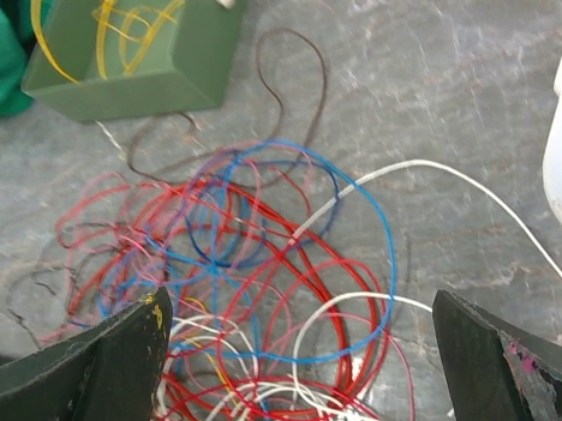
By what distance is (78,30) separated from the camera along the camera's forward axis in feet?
1.702

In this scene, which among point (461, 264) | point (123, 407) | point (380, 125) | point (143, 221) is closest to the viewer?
point (123, 407)

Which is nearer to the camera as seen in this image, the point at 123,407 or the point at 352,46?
the point at 123,407

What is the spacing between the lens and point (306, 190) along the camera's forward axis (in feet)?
1.125

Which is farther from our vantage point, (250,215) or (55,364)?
(250,215)

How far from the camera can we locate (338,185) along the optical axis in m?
0.332

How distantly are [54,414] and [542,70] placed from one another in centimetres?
31.9

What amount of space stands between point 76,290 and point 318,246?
9.19 inches

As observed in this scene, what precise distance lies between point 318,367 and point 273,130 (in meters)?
0.188

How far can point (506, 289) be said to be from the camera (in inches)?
10.01

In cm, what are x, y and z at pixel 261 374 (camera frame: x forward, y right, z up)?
(30.6, -1.3, -10.9)

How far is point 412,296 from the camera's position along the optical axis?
0.278m

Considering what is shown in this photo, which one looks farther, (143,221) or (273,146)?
(143,221)

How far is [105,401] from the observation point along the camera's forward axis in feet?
0.331

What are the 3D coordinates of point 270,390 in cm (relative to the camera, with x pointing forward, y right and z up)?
(29.2, -0.6, -11.4)

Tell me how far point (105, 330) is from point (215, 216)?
0.263 meters

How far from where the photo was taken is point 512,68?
301 mm

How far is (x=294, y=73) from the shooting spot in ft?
1.281

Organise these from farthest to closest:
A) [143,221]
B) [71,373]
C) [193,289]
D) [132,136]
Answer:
[132,136] → [143,221] → [193,289] → [71,373]

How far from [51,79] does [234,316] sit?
32.6 centimetres

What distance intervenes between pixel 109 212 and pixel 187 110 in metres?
0.117

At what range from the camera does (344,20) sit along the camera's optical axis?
0.386m

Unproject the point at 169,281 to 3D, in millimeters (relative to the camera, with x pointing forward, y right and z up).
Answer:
(370, -87, -56)
